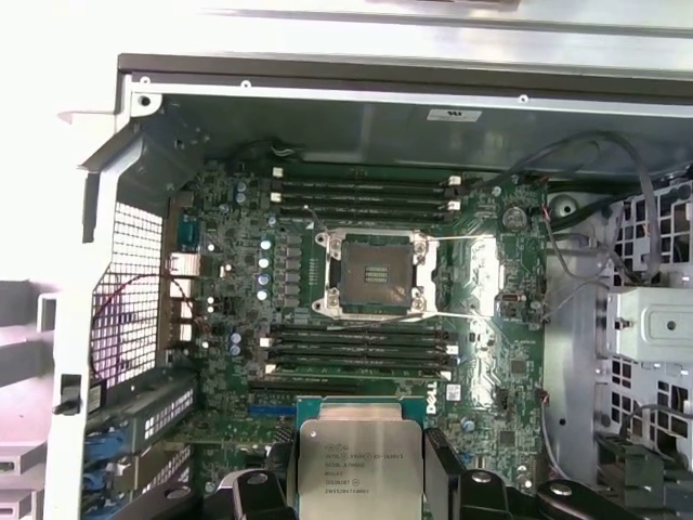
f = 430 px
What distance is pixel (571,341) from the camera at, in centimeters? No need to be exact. 37 centimeters
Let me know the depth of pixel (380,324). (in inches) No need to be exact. 14 inches
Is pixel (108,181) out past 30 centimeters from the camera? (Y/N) N
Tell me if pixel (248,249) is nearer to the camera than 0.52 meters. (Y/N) Y
